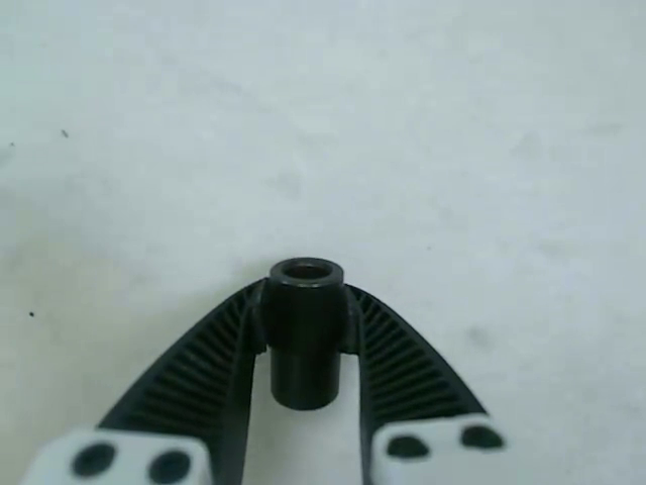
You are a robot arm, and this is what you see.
- At what distance from the camera does point (x=71, y=103) appear? No need to be exact.
- about 13 centimetres
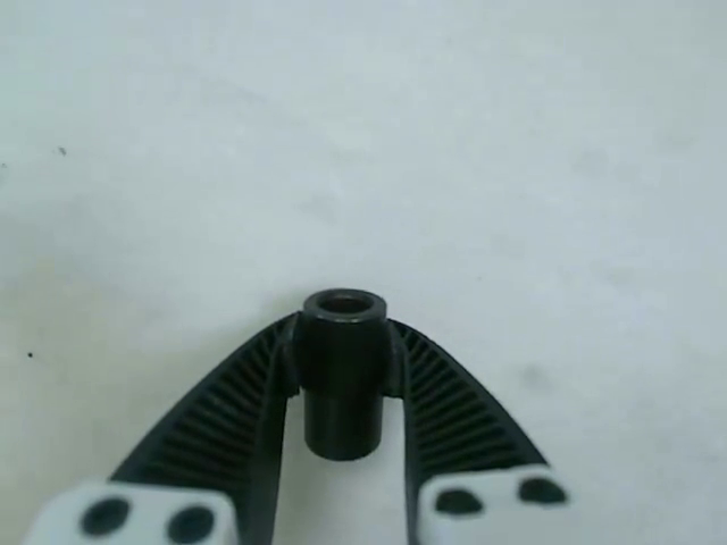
- At what distance from the camera does point (x=550, y=497) appear? No need to be exact.
- about 8 centimetres
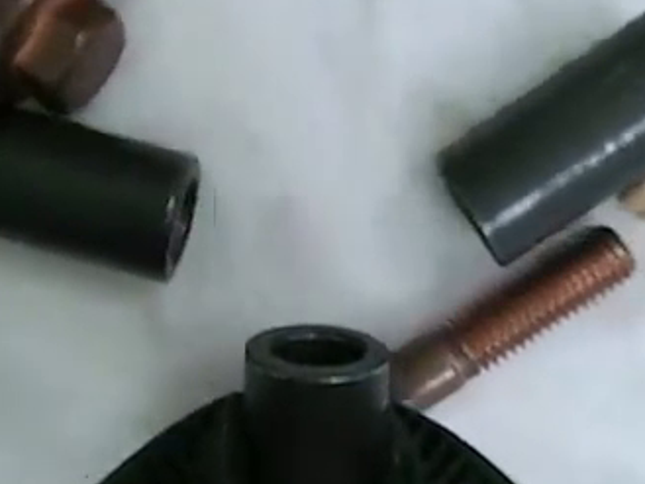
- At what distance from the camera does point (x=85, y=379) appear? No need to be exact.
- about 14 centimetres
